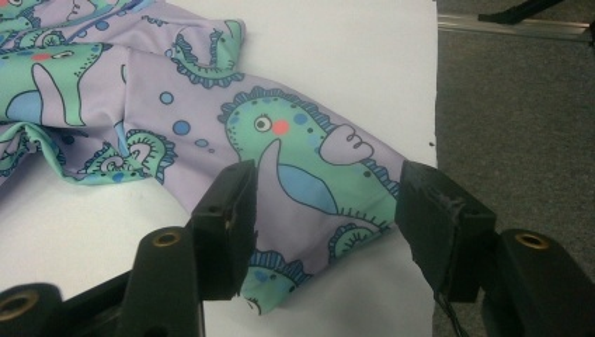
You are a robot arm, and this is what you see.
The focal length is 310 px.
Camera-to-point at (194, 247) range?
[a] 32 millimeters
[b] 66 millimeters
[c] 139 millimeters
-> b
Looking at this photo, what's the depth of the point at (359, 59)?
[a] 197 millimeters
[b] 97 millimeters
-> a
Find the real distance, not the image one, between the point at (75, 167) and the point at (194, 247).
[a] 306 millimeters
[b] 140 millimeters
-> b
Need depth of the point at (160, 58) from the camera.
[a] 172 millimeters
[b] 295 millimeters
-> a
